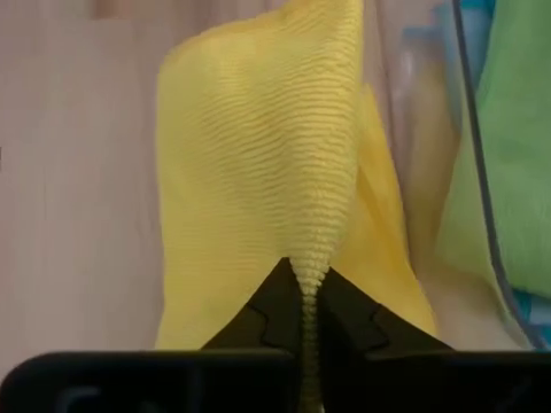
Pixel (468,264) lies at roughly 14.5 centimetres from the camera.
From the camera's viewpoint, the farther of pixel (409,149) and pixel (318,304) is pixel (409,149).
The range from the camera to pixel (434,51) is 20.5 centimetres.
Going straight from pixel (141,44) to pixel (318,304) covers 18.7 centimetres.
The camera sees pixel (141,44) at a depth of 20.7 centimetres.
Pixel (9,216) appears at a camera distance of 18.5 centimetres.
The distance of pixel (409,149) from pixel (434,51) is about 6.0 centimetres.
